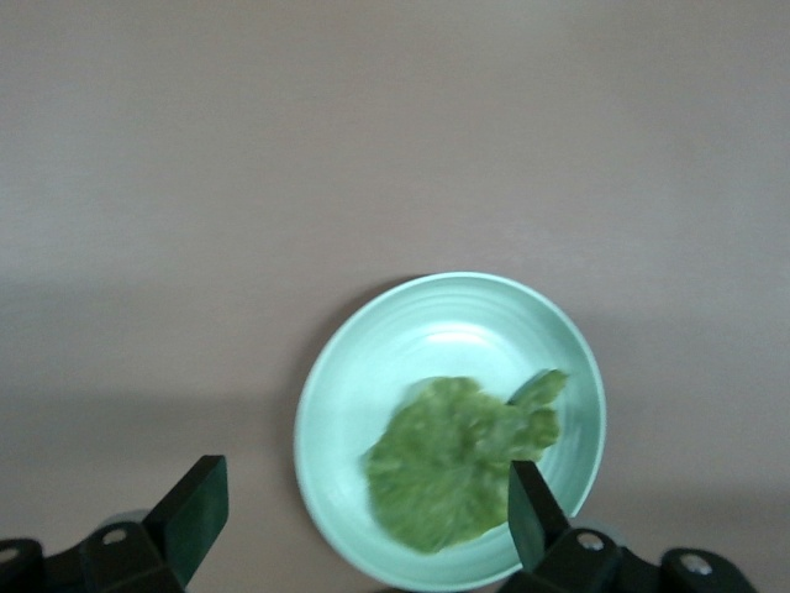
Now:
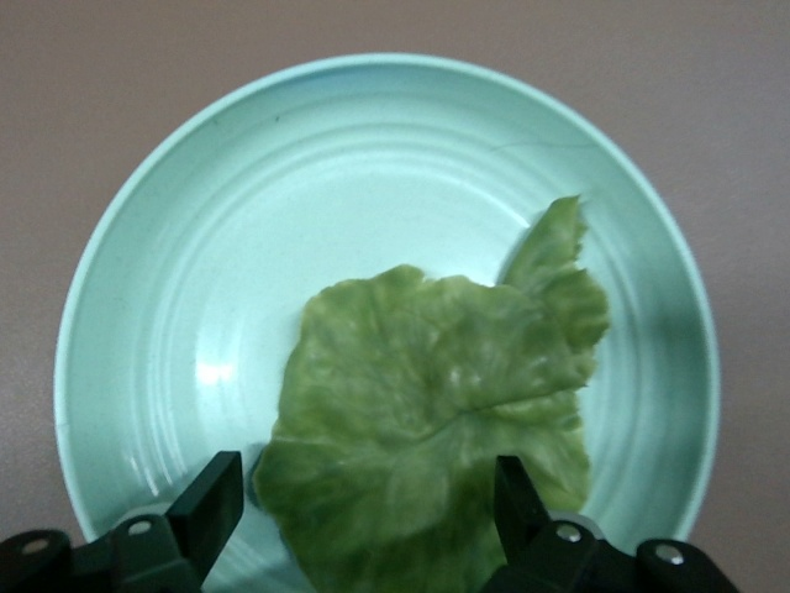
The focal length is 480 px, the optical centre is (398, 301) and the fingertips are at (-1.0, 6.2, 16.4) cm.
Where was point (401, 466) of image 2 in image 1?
[438, 477]
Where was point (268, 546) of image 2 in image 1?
[359, 492]
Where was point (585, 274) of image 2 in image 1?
[554, 414]
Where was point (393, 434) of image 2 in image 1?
[440, 461]
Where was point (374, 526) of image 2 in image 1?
[416, 500]
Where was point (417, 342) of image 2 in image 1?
[465, 421]
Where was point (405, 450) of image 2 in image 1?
[443, 470]
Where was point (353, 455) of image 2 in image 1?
[416, 465]
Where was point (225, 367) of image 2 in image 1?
[370, 401]
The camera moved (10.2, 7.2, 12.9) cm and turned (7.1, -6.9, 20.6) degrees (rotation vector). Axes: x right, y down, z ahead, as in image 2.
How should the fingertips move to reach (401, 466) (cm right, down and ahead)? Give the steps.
Same point in image 1: (438, 477)
Lens distortion: small
Corrected for the turn = (438, 477) rotated by (-7.1, 6.9, -20.6) degrees = (576, 514)
Shift in x = 576 - 401 = 175 px
Pixels from centre = 576 - 398 = 178 px
Depth = (focal length * move right - pixels from centre * move ahead) / shift = (480 * 10.2 - 178 * 12.9) / 175 = (4896 - 2296.2) / 175 = 2599.8 / 175 = 14.9 cm
Right of the camera = (x - centre x) * depth / focal length = (401 - 398) * 14.9 / 480 = 0.1 cm
Down from the camera = (y - centre y) * depth / focal length = (466 - 301) * 14.9 / 480 = 5.1 cm
Offset = (right, down, depth) - fingertips = (0.1, 5.1, 14.9) - (-1.0, 6.2, 16.4) = (1.1, -1.1, -1.5) cm
Is that point where the fingertips would close? maybe
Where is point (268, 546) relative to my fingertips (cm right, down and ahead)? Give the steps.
Same point in image 1: (359, 492)
Lens distortion: small
Corrected for the turn = (359, 492) rotated by (-7.1, 6.9, -20.6) degrees = (501, 556)
Shift in x = 501 - 268 = 233 px
Pixels from centre = 501 - 398 = 103 px
Depth = (focal length * move right - pixels from centre * move ahead) / shift = (480 * 10.2 - 103 * 12.9) / 233 = (4896 - 1328.7) / 233 = 3567.3 / 233 = 15.3 cm
Right of the camera = (x - centre x) * depth / focal length = (268 - 398) * 15.3 / 480 = -4.1 cm
Down from the camera = (y - centre y) * depth / focal length = (546 - 301) * 15.3 / 480 = 7.8 cm
Offset = (right, down, depth) - fingertips = (-4.1, 7.8, 15.3) - (-1.0, 6.2, 16.4) = (-3.1, 1.6, -1.1) cm
Is that point where the fingertips would close? maybe
